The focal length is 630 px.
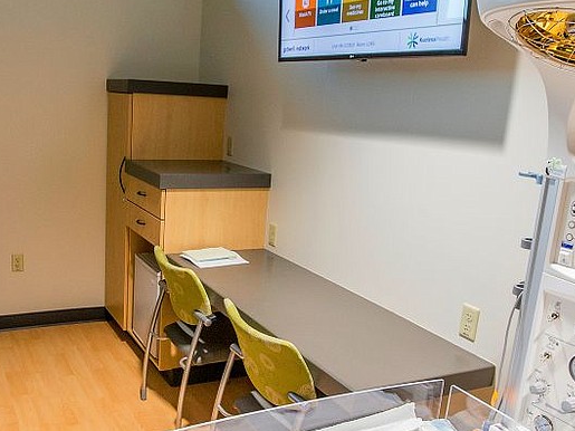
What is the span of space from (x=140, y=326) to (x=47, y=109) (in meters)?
1.35

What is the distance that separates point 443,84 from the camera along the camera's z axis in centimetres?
212

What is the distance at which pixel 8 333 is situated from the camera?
364cm

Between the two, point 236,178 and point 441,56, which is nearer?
point 441,56

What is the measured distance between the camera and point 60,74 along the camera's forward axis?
3.57 meters

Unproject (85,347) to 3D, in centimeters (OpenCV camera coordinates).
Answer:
(-116, 76, 352)

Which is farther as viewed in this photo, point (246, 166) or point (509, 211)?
point (246, 166)

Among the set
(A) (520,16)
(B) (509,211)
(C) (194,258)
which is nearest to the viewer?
(A) (520,16)

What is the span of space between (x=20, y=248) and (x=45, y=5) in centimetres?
138

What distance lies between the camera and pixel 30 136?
355 cm

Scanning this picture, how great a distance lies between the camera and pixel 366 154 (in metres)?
2.47

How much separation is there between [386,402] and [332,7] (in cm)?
169

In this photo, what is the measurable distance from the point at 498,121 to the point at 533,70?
175 mm

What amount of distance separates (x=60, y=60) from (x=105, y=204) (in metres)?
0.87

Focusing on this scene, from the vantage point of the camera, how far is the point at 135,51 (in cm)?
375

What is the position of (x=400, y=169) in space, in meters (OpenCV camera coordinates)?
(0.40, -0.16, 2.30)

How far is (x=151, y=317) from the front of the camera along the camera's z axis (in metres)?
3.10

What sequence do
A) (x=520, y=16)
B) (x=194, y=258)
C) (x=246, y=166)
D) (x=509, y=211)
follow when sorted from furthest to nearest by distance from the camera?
1. (x=246, y=166)
2. (x=194, y=258)
3. (x=509, y=211)
4. (x=520, y=16)

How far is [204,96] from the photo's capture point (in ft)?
11.7

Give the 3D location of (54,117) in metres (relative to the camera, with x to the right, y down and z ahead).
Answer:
(-1.34, -0.56, 3.59)

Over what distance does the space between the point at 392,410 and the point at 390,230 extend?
120 centimetres

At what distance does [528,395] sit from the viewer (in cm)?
127
